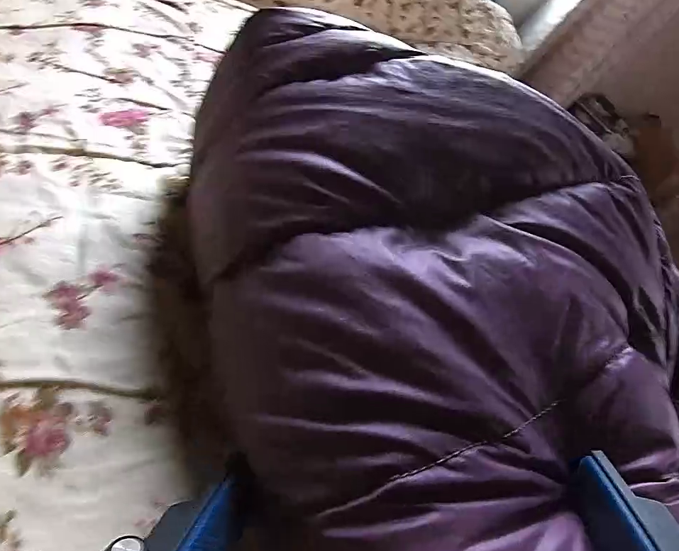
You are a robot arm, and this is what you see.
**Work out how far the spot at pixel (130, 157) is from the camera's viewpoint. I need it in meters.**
Looks like 0.188 m.

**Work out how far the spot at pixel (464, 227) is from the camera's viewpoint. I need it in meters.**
Looks like 0.108 m.

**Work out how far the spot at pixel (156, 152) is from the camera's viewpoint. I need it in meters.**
Looks like 0.200 m.

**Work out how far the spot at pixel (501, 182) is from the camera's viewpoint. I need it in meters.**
Looks like 0.111 m.

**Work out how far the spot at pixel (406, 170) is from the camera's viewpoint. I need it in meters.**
Looks like 0.106 m.

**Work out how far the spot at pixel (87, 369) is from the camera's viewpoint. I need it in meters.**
Looks like 0.118 m.

